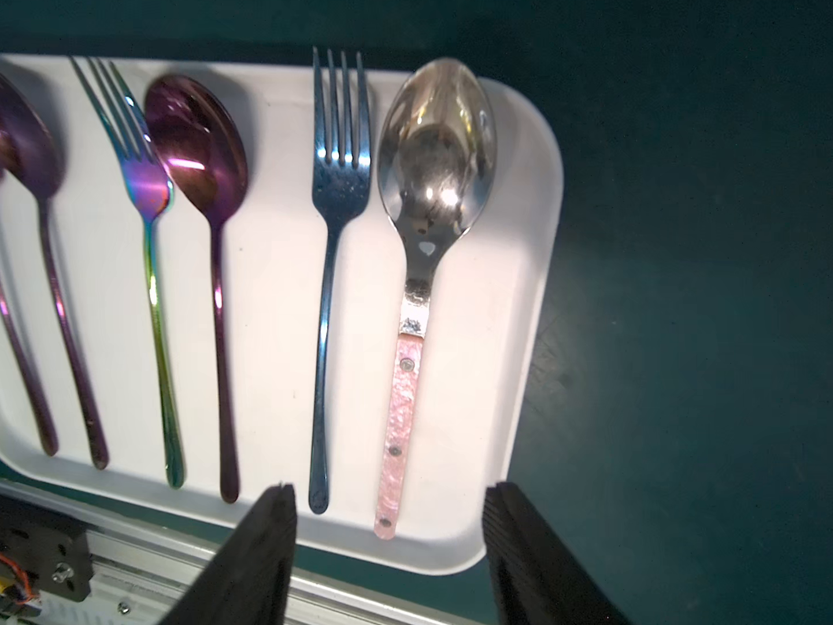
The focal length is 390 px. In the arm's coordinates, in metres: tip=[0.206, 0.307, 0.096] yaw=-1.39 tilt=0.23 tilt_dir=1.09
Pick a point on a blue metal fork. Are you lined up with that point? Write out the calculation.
Blue metal fork: at (339, 162)
Going straight down, the gripper lands at: (428, 359)
Offset right in the picture ≈ -0.037 m
Offset up in the picture ≈ 0.079 m
Picture right, in the arm's axes = (cos(yaw), sin(yaw)) = (cos(-1.39), sin(-1.39)) = (0.180, -0.984)
Picture up, in the arm's axes = (-sin(yaw), cos(yaw)) = (0.984, 0.180)
Move = offset right × picture right + offset up × picture up = -0.037 × (0.180, -0.984) + 0.079 × (0.984, 0.180) = (0.071, 0.051) m
Goal = tip + move = (0.206, 0.307) + (0.071, 0.051) = (0.277, 0.358) m
Length of the move = √(0.071² + 0.051²) = 0.087 m
Lined up (within 0.02 m)? 0.087 ≥ 0.02, so no
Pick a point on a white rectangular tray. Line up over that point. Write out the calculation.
White rectangular tray: at (518, 383)
Going straight down, the gripper lands at: (428, 359)
Offset right in the picture ≈ 0.039 m
Offset up in the picture ≈ -0.004 m
Picture right, in the arm's axes = (cos(yaw), sin(yaw)) = (cos(-1.39), sin(-1.39)) = (0.180, -0.984)
Picture up, in the arm's axes = (-sin(yaw), cos(yaw)) = (0.984, 0.180)
Move = offset right × picture right + offset up × picture up = 0.039 × (0.180, -0.984) + (-0.004) × (0.984, 0.180) = (0.003, -0.039) m
Goal = tip + move = (0.206, 0.307) + (0.003, -0.039) = (0.209, 0.268) m
Length of the move = √(0.003² + (-0.039)²) = 0.039 m
Lined up before the move (within 0.02 m)? 0.039 ≥ 0.02, so no
